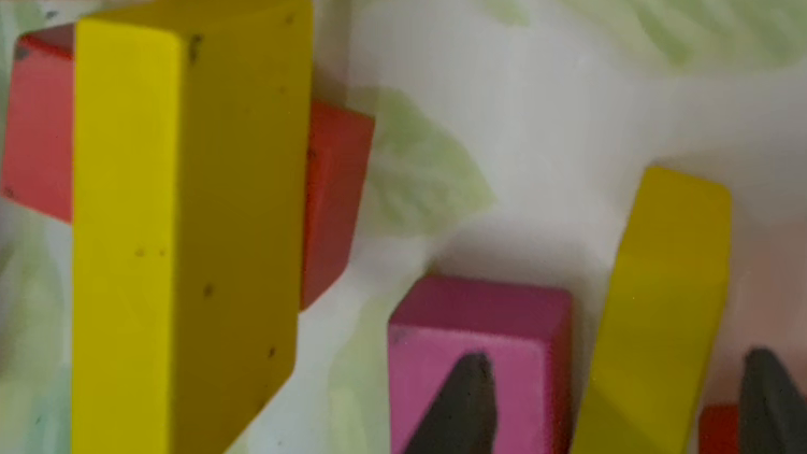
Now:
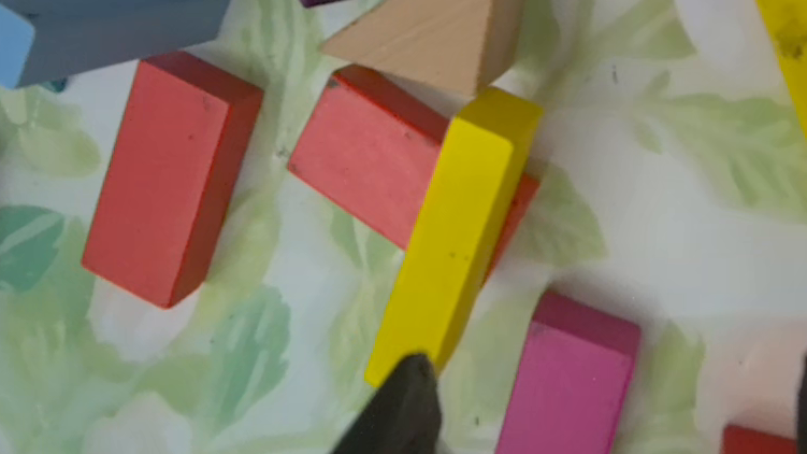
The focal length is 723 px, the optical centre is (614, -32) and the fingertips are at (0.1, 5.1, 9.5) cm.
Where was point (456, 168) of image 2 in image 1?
[104, 107]
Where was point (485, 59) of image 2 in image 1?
out of view
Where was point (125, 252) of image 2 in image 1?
out of view
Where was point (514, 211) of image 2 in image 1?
[325, 168]
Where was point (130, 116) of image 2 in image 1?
out of view
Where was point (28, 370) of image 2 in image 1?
out of view
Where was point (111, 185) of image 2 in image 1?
out of view
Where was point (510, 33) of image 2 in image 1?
out of view
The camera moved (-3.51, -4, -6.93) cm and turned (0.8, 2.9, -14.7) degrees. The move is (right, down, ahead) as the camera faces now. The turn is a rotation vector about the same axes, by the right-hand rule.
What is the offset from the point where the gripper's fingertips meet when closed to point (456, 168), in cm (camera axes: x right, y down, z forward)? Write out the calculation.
Match in image 1: (104, 107)
Lens distortion: small
Without the rotation = (104, 107) rotated by (-0.8, -2.9, 14.7) degrees = (26, -21)
Parallax in x = 26 - 456 = -430 px
Pixels from centre = 26 - 614 = -588 px
Depth = (focal length * move right - pixels from centre * move ahead) / parallax = (723 * (-3.51) - (-588) * (-6.93)) / (-430) = (-2537.73 - 4074.84) / (-430) = -6612.57 / (-430) = 15.4 cm
Right of the camera: about -3.4 cm
Down from the camera: about 4.0 cm
Offset = (right, down, depth) - fingertips = (-3.4, 4.0, 15.4) - (0.1, 5.1, 9.5) = (-3.5, -1.1, 5.9) cm
Between the fingers? no
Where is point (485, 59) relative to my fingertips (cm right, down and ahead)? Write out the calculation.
Match in image 1: out of view, so can't triangulate
Depth: about 17.1 cm
Right of the camera: about -3.0 cm
Down from the camera: about 2.0 cm
Offset = (right, down, depth) - fingertips = (-3.0, 2.0, 17.1) - (0.1, 5.1, 9.5) = (-3.1, -3.1, 7.6) cm
Between the fingers? no
